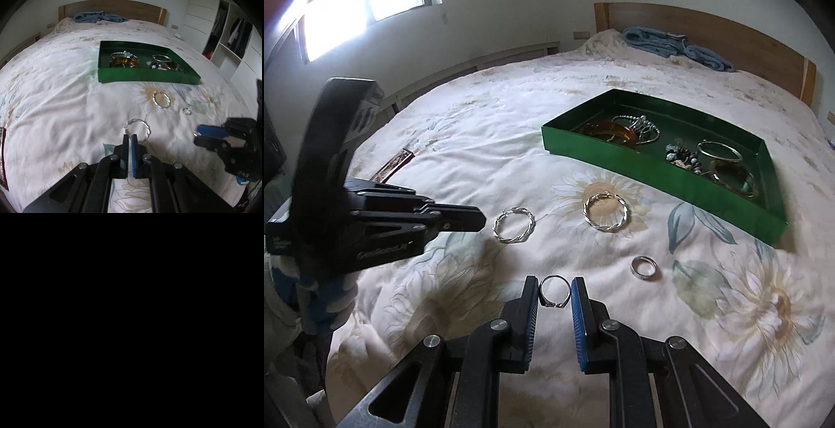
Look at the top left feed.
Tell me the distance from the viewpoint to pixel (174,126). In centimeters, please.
I'd estimate 16.4 centimeters.
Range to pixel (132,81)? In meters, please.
It's 0.214 meters away.
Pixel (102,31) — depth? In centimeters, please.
Roughly 58.6 centimeters from the viewpoint.
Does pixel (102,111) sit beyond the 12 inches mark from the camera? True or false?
False
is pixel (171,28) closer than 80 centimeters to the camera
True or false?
False
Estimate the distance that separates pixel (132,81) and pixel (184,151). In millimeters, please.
About 172 millimeters apart.
